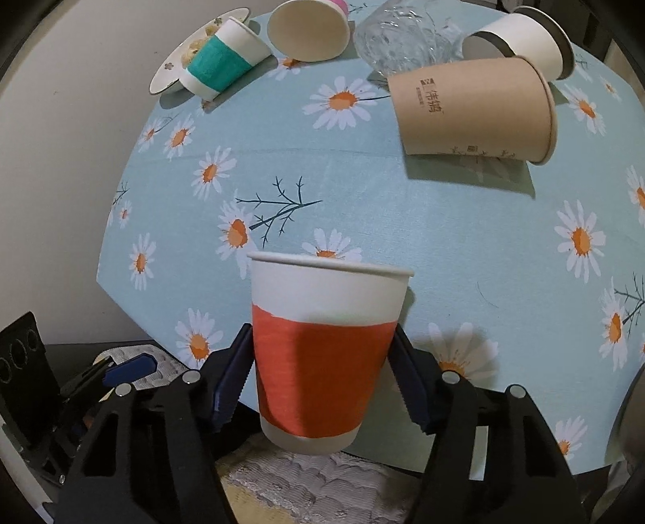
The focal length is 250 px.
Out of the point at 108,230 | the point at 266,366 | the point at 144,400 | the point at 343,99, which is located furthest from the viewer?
the point at 108,230

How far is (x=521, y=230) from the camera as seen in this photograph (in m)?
0.113

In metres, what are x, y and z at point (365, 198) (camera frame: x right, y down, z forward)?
(0.027, -0.040, 0.150)

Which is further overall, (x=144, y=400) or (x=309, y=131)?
(x=309, y=131)

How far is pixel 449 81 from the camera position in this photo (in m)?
0.085

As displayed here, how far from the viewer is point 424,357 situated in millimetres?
86

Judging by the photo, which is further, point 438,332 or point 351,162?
point 351,162

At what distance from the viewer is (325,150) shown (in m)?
0.164

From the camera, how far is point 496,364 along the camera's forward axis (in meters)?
0.108

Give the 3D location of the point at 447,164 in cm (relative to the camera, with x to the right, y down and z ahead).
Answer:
(7.9, -6.2, 13.4)

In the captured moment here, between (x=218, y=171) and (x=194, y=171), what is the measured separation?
3.8 cm

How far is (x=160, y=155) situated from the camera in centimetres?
24.7

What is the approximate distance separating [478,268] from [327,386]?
4.10 inches

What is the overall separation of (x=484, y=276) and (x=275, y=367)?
11.9cm

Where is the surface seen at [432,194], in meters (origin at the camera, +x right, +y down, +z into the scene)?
(0.066, -0.041, 0.136)

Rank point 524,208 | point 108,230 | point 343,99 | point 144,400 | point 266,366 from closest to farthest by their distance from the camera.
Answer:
point 144,400 < point 266,366 < point 524,208 < point 343,99 < point 108,230

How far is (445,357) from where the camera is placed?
0.121 meters

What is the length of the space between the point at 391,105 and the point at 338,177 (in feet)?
0.240

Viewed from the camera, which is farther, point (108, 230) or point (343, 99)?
point (108, 230)

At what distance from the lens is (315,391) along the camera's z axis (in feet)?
0.278

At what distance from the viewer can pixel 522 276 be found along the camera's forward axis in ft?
0.362

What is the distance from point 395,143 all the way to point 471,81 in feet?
0.239

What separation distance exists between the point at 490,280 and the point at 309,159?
0.143m
